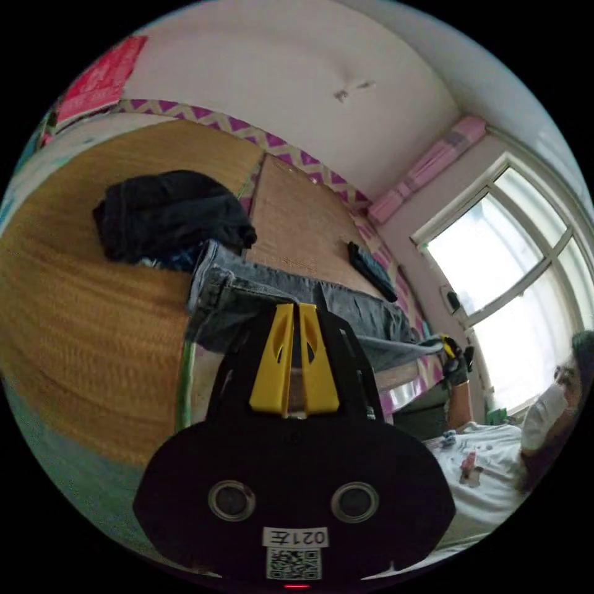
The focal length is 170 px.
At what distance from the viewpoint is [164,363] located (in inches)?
9.66

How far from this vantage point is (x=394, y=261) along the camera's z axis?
169.4cm

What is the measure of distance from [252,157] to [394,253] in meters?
1.70

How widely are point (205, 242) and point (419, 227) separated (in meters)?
2.04

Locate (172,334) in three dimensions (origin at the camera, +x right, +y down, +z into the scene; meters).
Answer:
(-0.246, 0.063, 0.280)

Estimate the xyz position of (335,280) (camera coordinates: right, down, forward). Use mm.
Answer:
(148, -90, 732)

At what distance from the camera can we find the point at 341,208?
153.3 cm

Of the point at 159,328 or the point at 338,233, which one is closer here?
the point at 159,328

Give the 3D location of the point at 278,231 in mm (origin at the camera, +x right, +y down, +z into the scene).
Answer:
(-93, -286, 677)

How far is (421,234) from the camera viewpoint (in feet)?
5.24

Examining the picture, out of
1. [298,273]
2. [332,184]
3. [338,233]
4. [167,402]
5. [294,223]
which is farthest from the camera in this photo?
[332,184]

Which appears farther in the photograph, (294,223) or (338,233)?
(338,233)

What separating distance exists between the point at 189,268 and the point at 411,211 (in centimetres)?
221.3

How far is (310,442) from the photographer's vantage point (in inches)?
1.75

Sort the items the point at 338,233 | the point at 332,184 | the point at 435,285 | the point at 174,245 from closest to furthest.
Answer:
the point at 174,245 < the point at 338,233 < the point at 435,285 < the point at 332,184

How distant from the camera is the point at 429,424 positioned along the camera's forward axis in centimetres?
100.8

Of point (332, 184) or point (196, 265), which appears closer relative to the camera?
point (196, 265)

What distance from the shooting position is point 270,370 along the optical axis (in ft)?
0.24

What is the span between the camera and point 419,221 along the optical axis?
1547 millimetres

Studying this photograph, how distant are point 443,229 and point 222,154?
83.97 inches

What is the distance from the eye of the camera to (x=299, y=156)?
1474 millimetres

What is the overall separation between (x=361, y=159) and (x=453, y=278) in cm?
163.3

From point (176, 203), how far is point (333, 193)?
1853 mm
